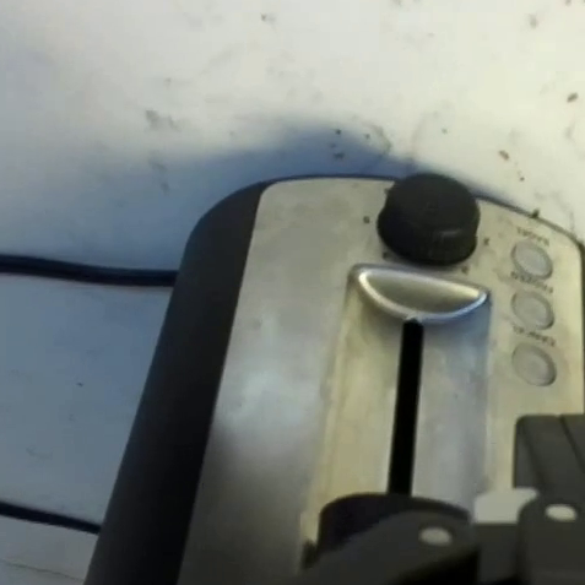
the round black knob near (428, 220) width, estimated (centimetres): 3
